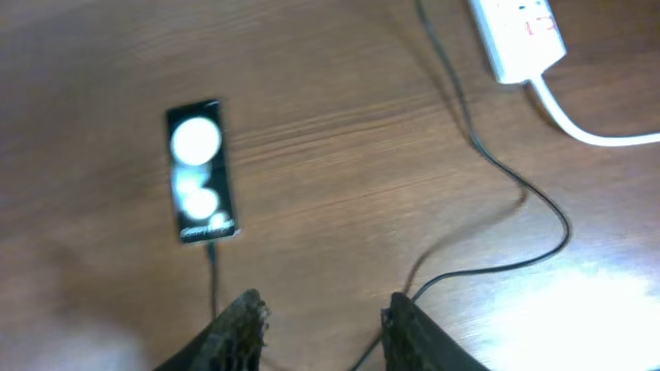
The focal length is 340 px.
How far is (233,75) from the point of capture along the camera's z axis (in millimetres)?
416

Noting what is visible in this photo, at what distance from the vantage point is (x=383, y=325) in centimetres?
36.6

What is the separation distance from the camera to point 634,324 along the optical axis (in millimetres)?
343

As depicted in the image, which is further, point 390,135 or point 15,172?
point 15,172

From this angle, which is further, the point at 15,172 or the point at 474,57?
the point at 15,172

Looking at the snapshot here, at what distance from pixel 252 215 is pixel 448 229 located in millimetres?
222

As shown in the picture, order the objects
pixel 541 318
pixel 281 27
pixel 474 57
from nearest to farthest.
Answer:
1. pixel 541 318
2. pixel 474 57
3. pixel 281 27

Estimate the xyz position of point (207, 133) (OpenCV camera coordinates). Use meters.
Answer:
(-0.145, -0.062, 0.405)

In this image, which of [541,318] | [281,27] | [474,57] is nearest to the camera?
[541,318]

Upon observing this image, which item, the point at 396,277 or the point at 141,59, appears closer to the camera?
the point at 396,277

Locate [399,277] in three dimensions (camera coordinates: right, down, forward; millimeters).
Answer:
(79, 102, 367)

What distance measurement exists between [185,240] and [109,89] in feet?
0.742

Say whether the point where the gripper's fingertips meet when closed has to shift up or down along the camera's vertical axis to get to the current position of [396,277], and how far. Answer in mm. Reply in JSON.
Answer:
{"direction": "down", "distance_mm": 68}

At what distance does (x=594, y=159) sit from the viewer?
1.197ft

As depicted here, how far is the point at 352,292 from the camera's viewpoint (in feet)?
1.209

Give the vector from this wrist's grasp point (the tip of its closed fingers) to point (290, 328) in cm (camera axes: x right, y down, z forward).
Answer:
(-4.1, 12.4, 27.4)

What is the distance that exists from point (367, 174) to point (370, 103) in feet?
0.278

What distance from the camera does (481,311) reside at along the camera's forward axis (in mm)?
356

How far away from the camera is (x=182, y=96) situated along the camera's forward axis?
41.9 cm

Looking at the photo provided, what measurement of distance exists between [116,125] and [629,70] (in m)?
0.612

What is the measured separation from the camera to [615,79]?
0.372 m

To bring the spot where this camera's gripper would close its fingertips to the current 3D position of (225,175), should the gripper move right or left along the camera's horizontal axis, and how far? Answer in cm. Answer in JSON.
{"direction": "left", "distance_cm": 12.0}

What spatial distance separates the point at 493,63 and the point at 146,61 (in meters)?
0.428

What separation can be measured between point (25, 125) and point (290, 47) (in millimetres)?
364

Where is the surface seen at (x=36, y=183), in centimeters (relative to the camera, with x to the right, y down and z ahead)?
(-37.1, -0.1, 42.3)

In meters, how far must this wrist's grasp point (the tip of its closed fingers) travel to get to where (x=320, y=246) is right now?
0.285

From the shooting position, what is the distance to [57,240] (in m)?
0.409
